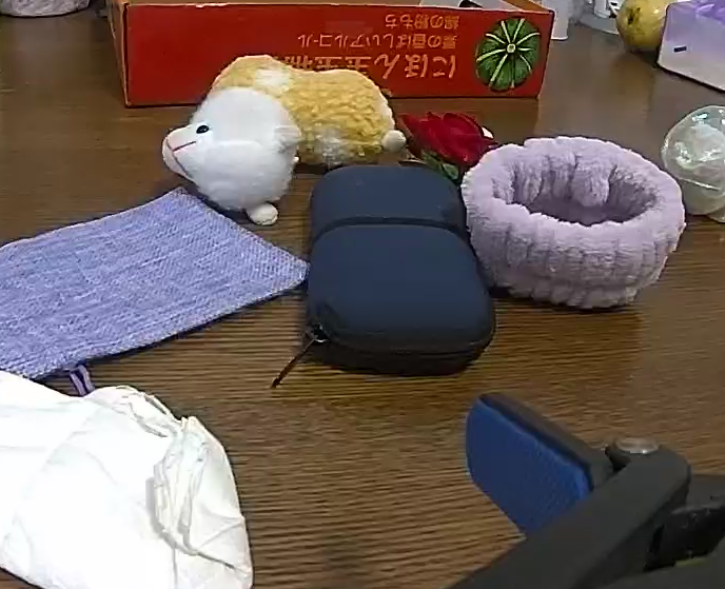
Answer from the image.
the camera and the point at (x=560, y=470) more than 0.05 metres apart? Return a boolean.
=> true
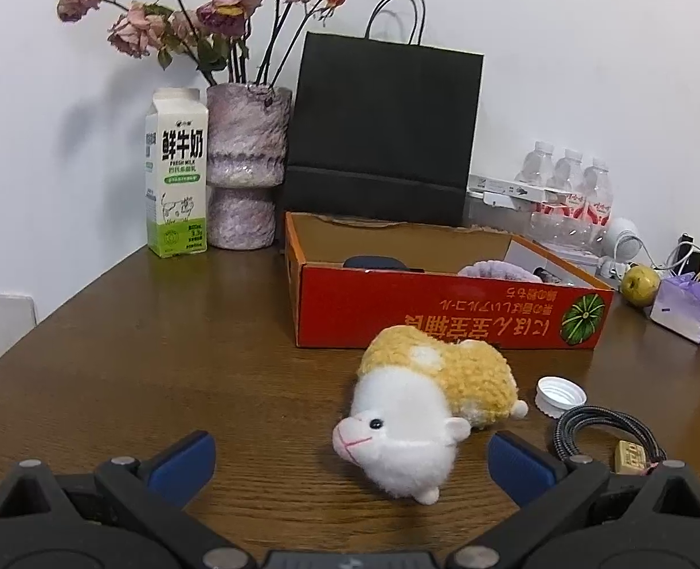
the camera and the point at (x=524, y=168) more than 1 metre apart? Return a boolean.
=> false
